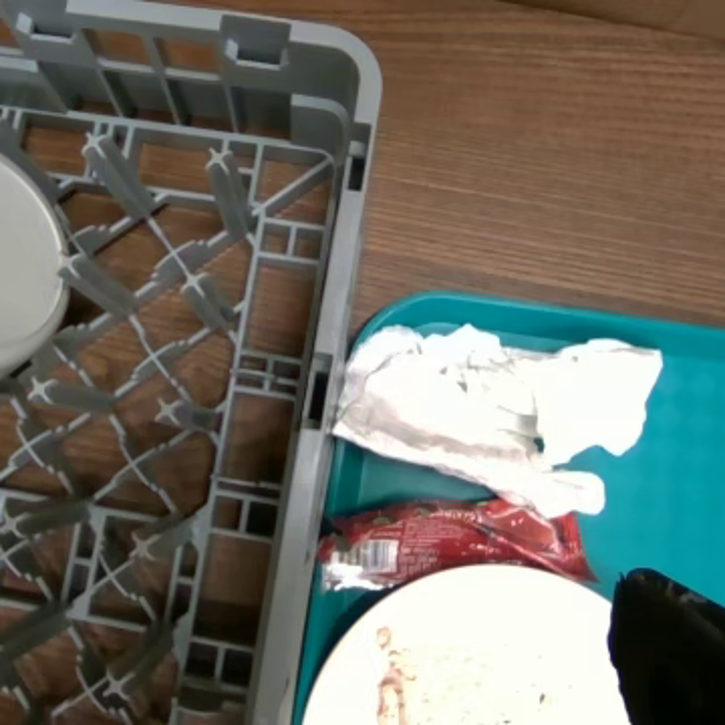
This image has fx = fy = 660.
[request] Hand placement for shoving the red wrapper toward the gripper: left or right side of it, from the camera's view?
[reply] Right
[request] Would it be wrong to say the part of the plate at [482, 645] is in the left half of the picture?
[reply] Yes
